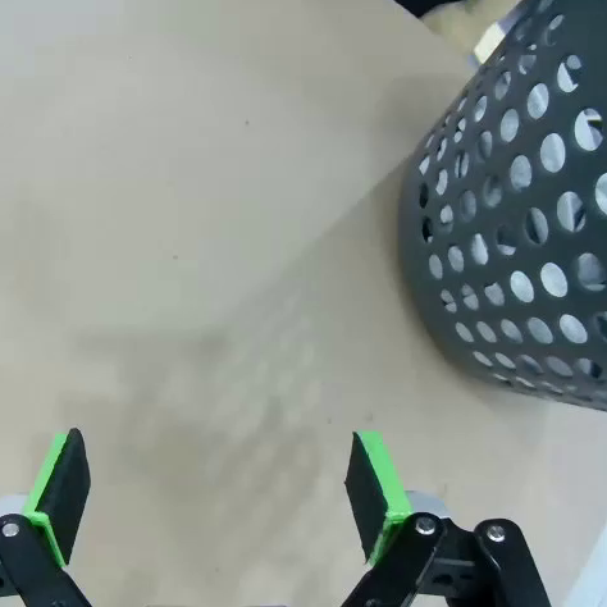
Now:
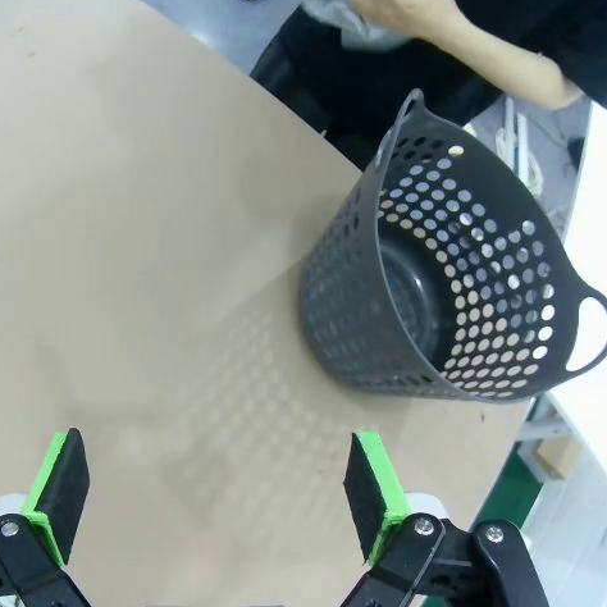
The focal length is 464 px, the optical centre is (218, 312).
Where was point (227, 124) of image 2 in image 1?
out of view
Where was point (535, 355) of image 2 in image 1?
out of view
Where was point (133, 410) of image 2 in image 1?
[103, 454]
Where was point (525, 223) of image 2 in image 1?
out of view
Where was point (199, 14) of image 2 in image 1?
out of view
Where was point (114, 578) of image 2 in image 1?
out of view
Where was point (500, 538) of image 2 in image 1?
on the gripper
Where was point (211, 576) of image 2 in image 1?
out of view
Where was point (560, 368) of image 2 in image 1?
out of view
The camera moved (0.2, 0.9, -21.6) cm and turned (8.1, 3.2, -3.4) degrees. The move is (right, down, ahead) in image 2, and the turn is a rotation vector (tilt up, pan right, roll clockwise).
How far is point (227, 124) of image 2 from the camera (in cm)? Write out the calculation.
Same point in image 1: out of view, so can't triangulate
Estimated depth ≈ 53.7 cm
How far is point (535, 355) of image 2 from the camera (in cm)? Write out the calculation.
Same point in image 1: out of view, so can't triangulate
Estimated depth ≈ 38.4 cm
